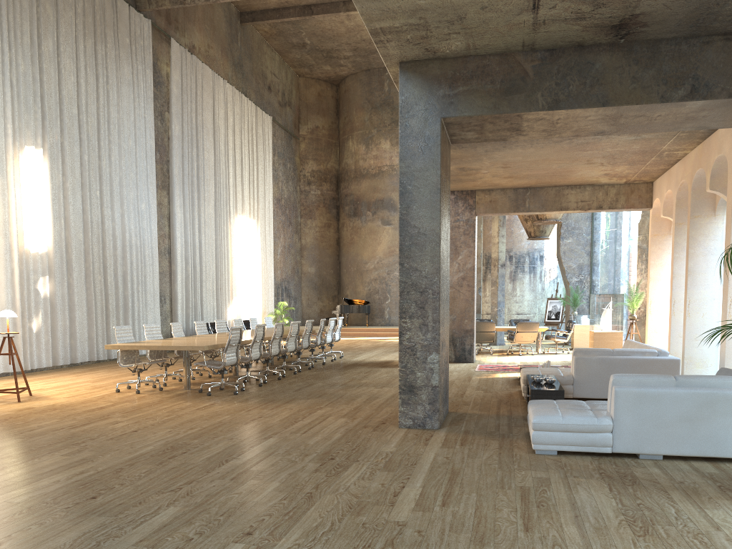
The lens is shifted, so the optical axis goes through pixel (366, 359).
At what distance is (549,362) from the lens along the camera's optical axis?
10522 millimetres

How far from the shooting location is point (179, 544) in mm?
3559

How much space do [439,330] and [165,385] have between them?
5604 mm

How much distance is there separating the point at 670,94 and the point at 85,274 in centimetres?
1216

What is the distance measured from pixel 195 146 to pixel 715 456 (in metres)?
17.1

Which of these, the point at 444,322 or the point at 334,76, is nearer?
the point at 444,322

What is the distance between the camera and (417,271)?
6671 mm

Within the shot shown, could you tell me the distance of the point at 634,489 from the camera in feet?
15.0

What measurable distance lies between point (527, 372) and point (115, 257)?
10523mm

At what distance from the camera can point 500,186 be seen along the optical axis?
44.2ft

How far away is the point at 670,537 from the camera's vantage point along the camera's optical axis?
364cm

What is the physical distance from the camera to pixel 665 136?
947cm

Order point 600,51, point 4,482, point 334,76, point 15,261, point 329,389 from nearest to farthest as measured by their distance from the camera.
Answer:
point 4,482 < point 600,51 < point 329,389 < point 15,261 < point 334,76

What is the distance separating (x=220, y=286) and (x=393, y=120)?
12.2m

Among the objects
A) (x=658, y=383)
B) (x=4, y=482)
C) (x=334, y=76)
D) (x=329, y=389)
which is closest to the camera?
(x=4, y=482)

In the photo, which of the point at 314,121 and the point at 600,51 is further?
the point at 314,121

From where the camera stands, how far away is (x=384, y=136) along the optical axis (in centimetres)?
2754

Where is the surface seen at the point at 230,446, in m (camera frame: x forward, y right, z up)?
(6.00, -1.29, -0.83)

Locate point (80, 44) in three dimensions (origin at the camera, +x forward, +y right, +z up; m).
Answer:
(13.59, -6.18, 6.81)

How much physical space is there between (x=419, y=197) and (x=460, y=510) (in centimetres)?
365

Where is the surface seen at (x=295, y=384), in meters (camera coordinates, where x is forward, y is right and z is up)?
(10.63, -1.19, -0.42)

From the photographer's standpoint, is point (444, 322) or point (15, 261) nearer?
point (444, 322)

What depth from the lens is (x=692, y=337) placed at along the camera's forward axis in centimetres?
1060
